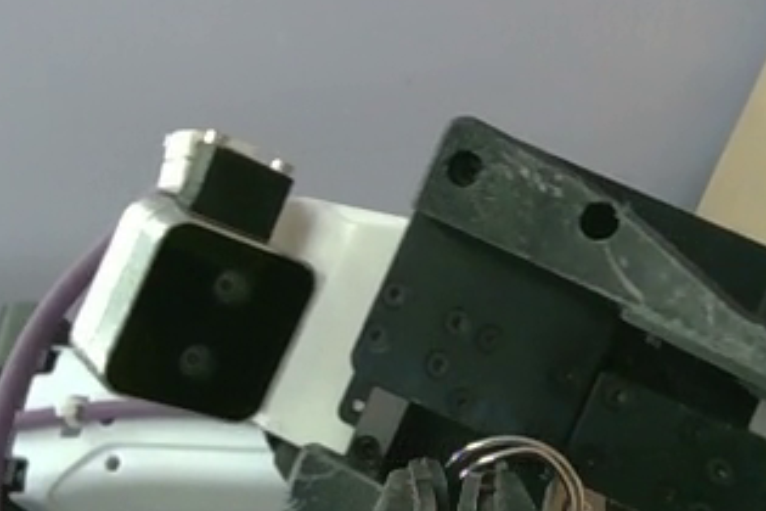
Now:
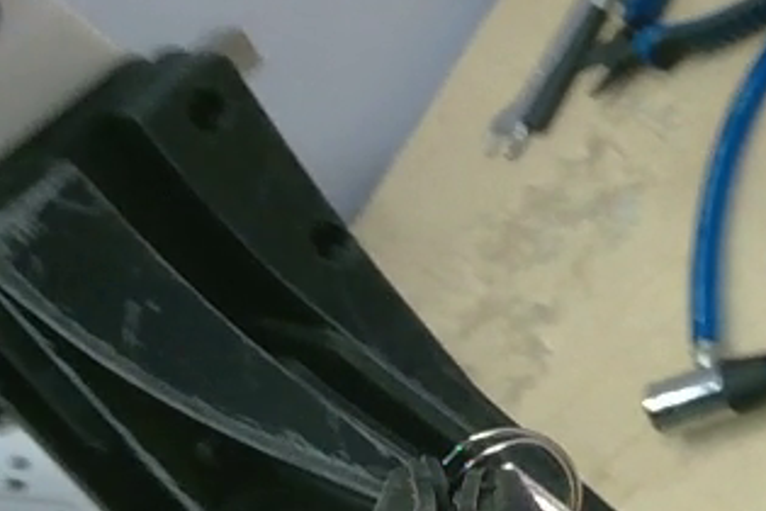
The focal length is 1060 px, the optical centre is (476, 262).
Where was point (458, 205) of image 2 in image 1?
out of view
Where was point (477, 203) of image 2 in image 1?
out of view
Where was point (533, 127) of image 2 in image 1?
out of view
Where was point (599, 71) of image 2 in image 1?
out of view
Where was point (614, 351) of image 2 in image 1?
out of view
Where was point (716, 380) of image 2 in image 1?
out of view
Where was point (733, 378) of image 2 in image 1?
out of view
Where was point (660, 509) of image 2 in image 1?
out of view
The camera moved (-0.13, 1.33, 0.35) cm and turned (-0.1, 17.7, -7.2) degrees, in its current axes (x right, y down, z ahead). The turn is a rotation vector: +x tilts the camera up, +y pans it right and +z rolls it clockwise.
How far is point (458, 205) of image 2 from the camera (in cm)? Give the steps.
Same point in image 1: out of view, so can't triangulate
Depth by eye ~ 67.2 cm
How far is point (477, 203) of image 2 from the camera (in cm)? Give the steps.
Same point in image 1: out of view, so can't triangulate
Depth by eye ~ 65.8 cm
